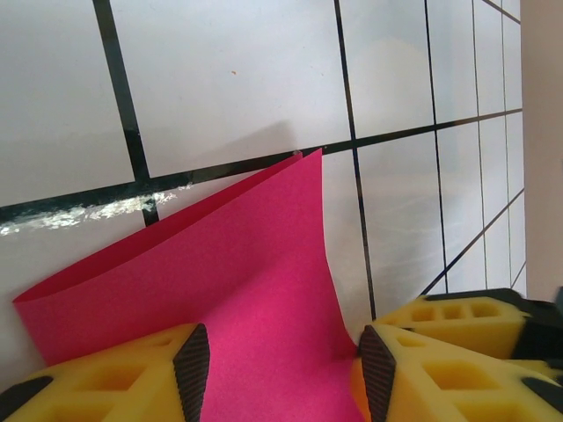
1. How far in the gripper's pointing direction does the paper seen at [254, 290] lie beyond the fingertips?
About 2.1 cm along the axis.
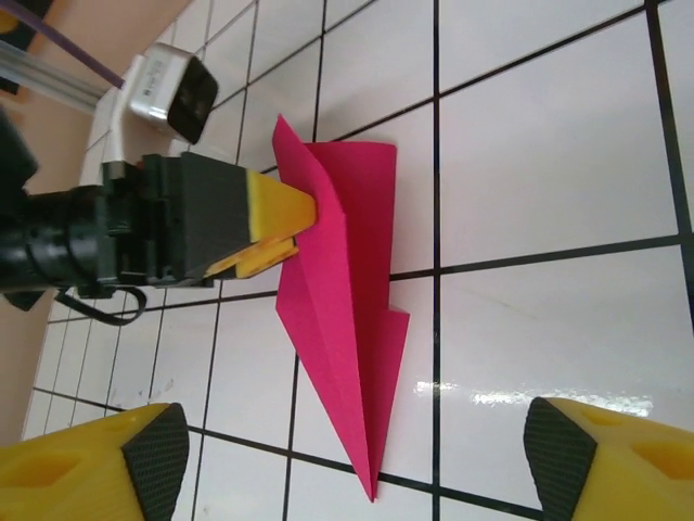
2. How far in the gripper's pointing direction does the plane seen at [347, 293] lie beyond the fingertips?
About 11.7 cm along the axis.
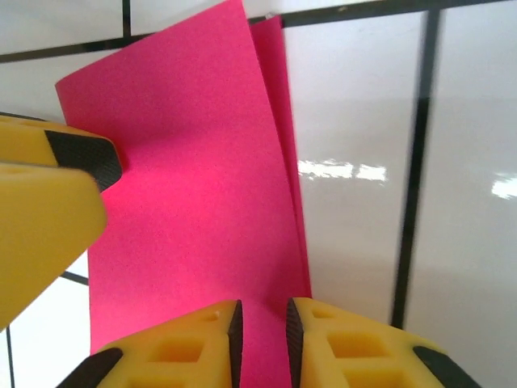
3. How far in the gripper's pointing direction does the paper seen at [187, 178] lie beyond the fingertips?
About 3.4 cm along the axis.
